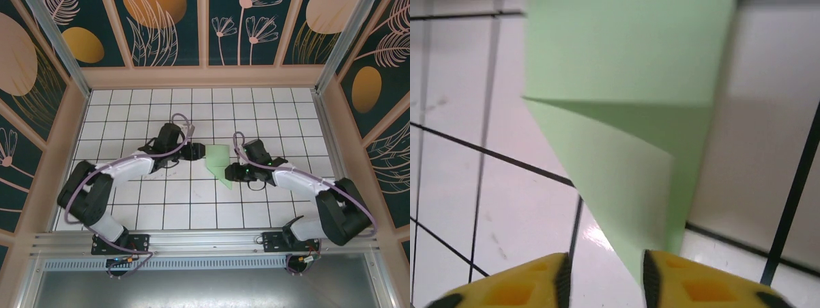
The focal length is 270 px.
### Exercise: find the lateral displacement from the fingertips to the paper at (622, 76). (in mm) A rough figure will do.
9 millimetres right

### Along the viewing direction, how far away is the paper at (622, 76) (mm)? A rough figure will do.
143 millimetres

